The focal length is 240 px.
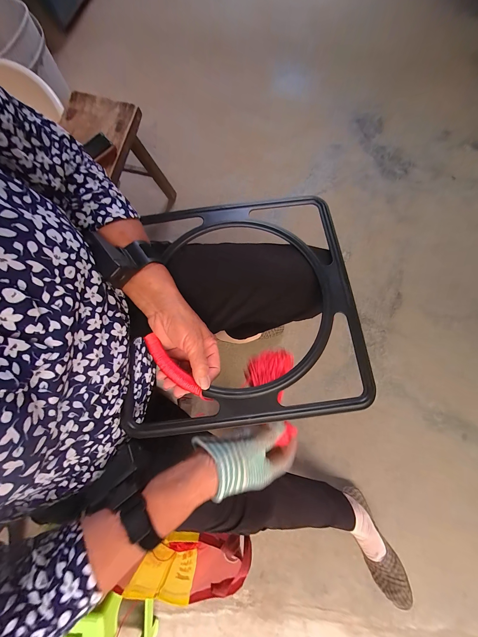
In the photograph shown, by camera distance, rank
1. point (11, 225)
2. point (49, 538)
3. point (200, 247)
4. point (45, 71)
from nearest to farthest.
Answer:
point (11, 225) → point (49, 538) → point (200, 247) → point (45, 71)

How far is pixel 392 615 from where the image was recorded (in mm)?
700

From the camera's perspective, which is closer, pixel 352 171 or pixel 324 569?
pixel 324 569

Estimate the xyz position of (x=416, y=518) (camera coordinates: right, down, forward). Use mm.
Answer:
(566, 638, 752)

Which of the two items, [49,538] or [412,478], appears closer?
[49,538]

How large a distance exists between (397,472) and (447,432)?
0.222 m

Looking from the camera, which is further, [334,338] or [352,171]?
[352,171]

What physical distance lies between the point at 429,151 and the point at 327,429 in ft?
4.203

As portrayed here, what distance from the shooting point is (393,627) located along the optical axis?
69.5 cm

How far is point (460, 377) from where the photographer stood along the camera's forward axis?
0.804 meters

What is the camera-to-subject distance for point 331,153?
1.069 m

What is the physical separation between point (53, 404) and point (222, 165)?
140.2 cm

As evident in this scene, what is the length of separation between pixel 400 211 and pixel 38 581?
125.2 cm

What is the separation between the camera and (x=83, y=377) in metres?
0.243

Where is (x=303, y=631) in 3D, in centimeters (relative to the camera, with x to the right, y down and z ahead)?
(19.0, 92.1, 69.4)

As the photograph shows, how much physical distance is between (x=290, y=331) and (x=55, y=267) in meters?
0.740

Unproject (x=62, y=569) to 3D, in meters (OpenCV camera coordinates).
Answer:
(-0.169, 0.241, 0.227)

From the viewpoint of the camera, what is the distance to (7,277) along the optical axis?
0.577 ft

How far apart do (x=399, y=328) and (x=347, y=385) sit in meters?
0.299

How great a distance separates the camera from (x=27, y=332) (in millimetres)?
189

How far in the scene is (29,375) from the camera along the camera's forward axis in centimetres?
18.5

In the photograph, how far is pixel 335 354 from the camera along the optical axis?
0.846 metres

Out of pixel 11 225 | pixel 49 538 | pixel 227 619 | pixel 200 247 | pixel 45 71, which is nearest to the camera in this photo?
pixel 11 225
